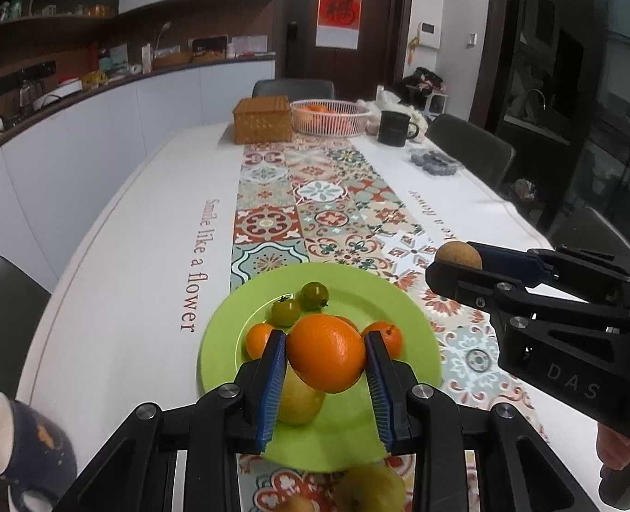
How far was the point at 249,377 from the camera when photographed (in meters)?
0.09

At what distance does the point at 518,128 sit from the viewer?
60.54 inches

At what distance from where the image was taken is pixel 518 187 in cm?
178.6

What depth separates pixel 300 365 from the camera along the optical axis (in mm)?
103

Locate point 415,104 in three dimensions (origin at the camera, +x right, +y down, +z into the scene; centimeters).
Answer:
(73.4, -114.1, 180.7)

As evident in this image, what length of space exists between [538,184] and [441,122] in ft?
6.21

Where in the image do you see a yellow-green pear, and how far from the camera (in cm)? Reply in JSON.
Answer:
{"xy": [299, 398], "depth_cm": 18.0}

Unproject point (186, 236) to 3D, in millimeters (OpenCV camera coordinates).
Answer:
(-193, -31, 392)

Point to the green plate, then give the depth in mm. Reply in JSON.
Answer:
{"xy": [370, 295], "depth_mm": 297}

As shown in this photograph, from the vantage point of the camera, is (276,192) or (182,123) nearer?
(276,192)

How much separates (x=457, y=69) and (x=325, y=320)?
86.35 inches

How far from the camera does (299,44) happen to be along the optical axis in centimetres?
169.6

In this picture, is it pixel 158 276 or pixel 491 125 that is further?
pixel 491 125

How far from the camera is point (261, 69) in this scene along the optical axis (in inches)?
56.51

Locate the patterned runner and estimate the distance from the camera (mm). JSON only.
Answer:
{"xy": [329, 211], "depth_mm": 453}

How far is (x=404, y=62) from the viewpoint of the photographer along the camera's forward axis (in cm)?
172.8

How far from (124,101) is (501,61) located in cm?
228.5

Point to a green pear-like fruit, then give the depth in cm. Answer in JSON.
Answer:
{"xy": [370, 495], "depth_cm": 12.6}

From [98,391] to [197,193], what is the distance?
386 mm

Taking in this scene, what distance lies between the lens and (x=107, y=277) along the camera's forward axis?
0.32 m

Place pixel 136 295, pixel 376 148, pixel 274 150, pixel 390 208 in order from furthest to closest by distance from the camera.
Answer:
1. pixel 376 148
2. pixel 274 150
3. pixel 390 208
4. pixel 136 295

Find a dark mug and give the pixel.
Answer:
(20, 449)
